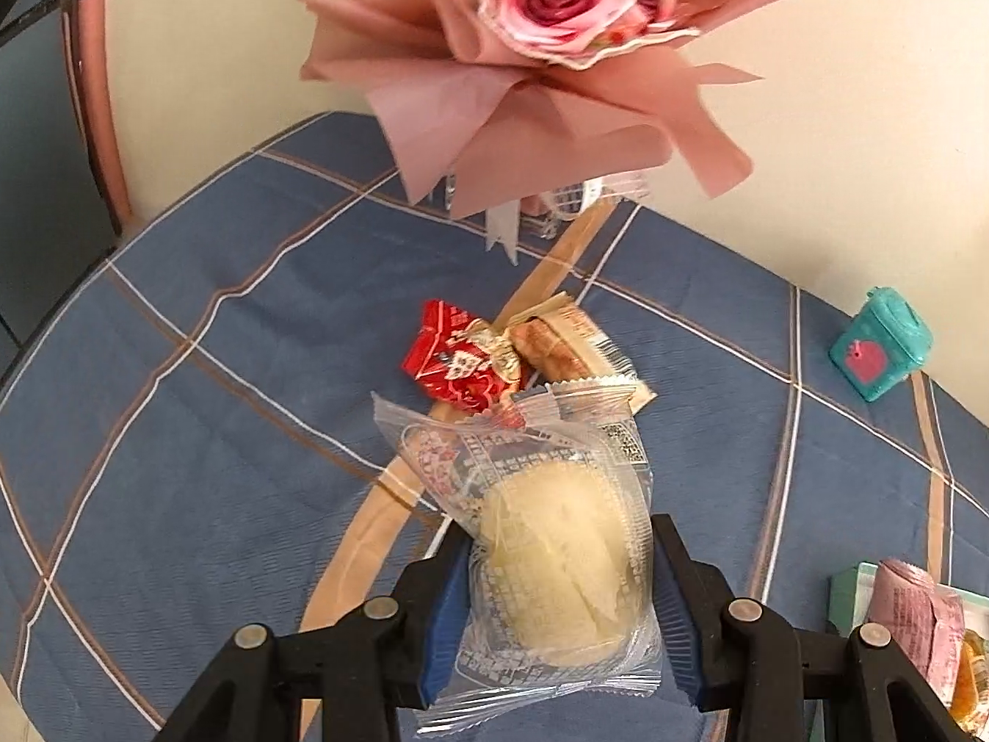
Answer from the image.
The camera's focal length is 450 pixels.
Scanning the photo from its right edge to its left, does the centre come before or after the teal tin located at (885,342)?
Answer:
after
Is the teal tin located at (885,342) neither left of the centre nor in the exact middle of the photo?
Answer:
yes
